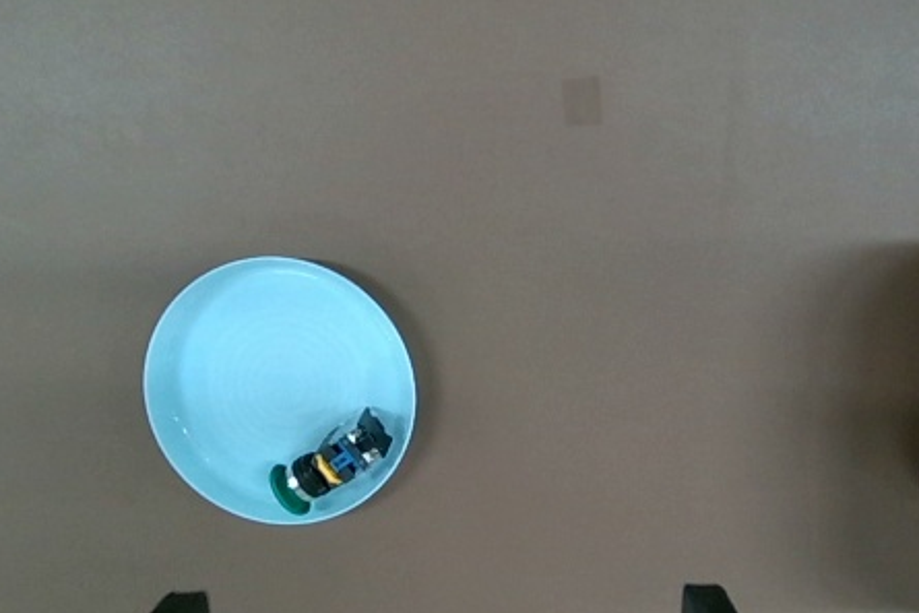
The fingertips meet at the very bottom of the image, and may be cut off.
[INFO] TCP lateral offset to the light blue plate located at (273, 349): Left 14.6 cm
